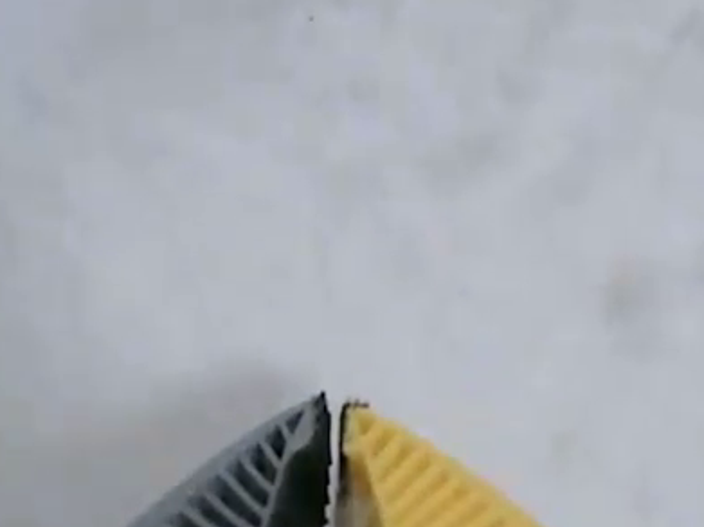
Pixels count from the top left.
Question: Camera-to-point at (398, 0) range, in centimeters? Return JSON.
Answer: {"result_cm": 15.8}

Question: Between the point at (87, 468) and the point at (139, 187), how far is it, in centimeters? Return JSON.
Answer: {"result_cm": 5.3}

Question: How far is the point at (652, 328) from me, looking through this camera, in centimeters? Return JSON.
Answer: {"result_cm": 13.8}

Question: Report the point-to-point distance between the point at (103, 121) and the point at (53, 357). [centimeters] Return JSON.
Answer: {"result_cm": 4.6}

